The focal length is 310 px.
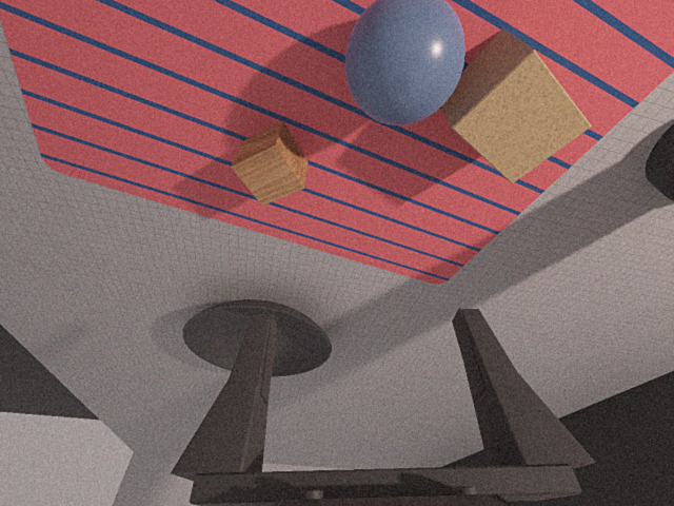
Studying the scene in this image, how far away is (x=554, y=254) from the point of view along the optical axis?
32.4 centimetres

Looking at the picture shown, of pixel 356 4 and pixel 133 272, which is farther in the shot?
pixel 133 272

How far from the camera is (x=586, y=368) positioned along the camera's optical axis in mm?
515

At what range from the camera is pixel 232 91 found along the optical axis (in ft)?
0.703

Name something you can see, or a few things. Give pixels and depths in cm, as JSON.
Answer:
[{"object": "bowl", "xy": [232, 324], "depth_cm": 42.7}, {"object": "box", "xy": [512, 108], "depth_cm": 17.5}, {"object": "ball", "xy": [404, 59], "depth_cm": 14.5}, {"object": "block", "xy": [271, 163], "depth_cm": 21.3}]

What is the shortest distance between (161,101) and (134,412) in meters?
0.775

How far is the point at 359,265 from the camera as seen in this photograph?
0.342 metres

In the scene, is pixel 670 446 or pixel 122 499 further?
pixel 122 499

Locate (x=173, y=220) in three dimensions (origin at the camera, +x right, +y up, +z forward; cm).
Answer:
(-15.7, 3.1, 30.1)

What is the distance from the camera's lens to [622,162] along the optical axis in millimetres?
248

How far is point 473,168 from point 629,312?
33.0 cm

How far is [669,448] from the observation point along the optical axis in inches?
19.83

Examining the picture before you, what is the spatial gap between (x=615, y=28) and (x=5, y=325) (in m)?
0.728

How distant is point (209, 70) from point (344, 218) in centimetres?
15.4

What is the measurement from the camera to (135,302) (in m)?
0.400

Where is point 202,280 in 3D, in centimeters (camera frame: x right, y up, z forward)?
(-15.7, -3.3, 36.7)

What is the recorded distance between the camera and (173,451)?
1007 mm

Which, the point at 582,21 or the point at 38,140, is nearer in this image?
the point at 582,21
